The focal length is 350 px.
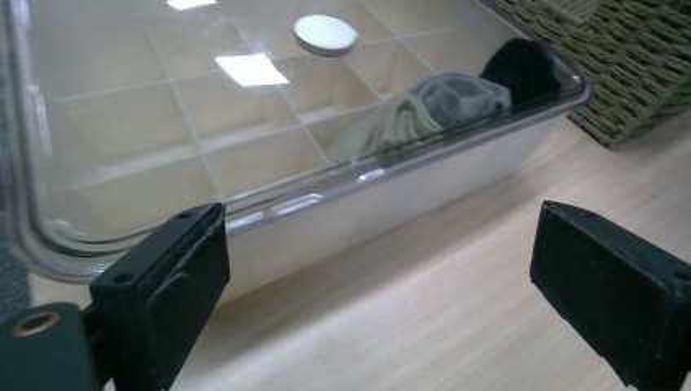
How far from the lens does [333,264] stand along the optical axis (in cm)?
20.5

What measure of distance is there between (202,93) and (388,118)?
12.6 centimetres

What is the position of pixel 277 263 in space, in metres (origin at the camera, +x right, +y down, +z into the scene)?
(-0.033, 0.034, 0.175)

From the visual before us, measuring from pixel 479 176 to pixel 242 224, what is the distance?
16.9 cm

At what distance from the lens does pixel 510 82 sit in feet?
0.715

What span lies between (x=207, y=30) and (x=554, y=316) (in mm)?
301

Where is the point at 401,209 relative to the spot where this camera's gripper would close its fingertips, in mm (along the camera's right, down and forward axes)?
(23, 2, 93)

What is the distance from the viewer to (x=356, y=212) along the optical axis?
17.5 centimetres

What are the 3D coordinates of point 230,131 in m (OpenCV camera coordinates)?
(-0.082, -0.046, 0.254)

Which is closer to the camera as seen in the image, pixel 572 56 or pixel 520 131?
pixel 520 131

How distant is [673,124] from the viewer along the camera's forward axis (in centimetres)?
35.3

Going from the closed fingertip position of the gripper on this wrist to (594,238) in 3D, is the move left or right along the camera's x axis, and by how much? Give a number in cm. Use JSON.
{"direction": "right", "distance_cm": 4.1}

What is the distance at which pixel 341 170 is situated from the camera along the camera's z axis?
0.146 meters

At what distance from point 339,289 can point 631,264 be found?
5.88 inches

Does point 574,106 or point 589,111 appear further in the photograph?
point 589,111

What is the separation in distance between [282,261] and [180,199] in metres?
0.068

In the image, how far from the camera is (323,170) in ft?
0.471

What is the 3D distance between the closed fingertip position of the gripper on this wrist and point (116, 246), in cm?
8.6

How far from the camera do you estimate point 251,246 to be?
0.146 m

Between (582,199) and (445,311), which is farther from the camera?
(582,199)

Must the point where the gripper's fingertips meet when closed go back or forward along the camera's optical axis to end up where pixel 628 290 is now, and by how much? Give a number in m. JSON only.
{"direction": "back", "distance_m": 0.048}

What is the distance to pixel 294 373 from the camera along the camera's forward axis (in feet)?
0.553

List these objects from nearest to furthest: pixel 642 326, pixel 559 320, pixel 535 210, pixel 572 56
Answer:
pixel 642 326 → pixel 559 320 → pixel 535 210 → pixel 572 56

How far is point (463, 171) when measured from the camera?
20.8 cm

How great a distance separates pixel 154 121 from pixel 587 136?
1.171 feet

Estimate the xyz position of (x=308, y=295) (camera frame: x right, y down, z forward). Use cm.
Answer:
(-1.9, 5.5, 19.2)

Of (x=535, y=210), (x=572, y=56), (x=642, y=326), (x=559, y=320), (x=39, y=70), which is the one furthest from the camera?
(x=572, y=56)
